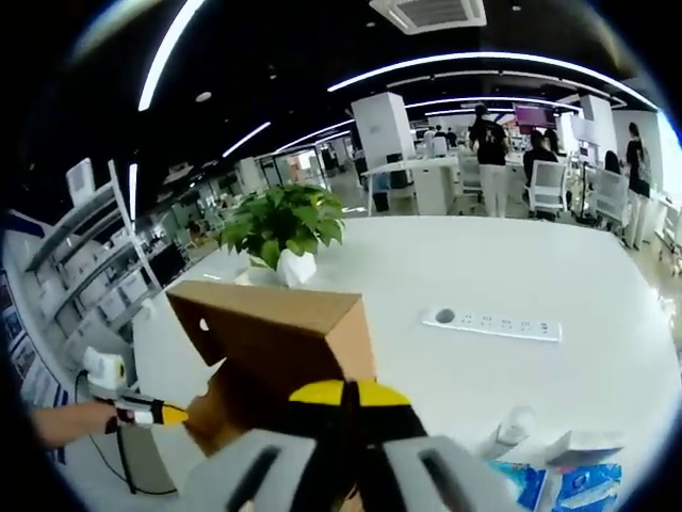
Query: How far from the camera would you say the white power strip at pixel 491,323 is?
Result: Its depth is about 36.0 centimetres.
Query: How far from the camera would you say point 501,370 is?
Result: Its depth is about 27.5 centimetres.
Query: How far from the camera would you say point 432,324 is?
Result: Its depth is about 40.9 centimetres.
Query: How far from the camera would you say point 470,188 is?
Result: Its depth is about 249.3 centimetres.
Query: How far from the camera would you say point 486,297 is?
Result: Its depth is about 42.3 centimetres.
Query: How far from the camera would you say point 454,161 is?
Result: Its depth is about 256.9 centimetres.
